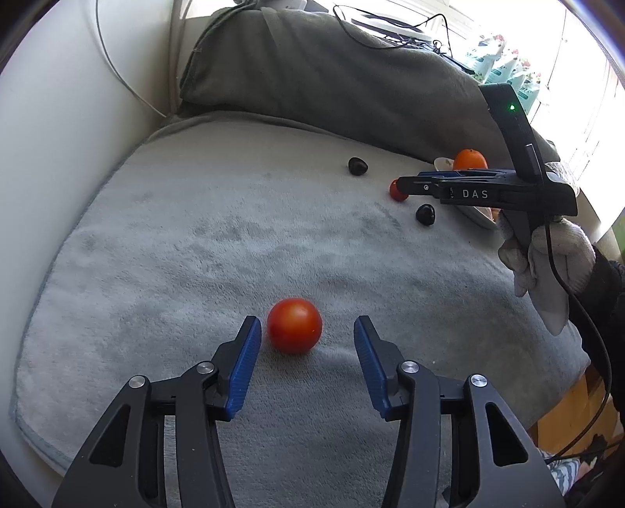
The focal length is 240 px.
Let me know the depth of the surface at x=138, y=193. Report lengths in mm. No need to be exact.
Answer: 188 millimetres.
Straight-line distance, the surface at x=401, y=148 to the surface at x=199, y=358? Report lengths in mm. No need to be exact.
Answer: 413 millimetres.
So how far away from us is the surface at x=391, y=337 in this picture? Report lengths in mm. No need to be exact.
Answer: 150 millimetres.
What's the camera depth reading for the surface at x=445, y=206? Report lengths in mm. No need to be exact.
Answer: 287 millimetres.
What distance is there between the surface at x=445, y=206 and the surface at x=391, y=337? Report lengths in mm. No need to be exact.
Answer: 228 millimetres.
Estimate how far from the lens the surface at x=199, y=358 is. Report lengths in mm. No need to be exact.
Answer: 116 millimetres.
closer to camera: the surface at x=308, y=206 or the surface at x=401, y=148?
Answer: The surface at x=308, y=206.
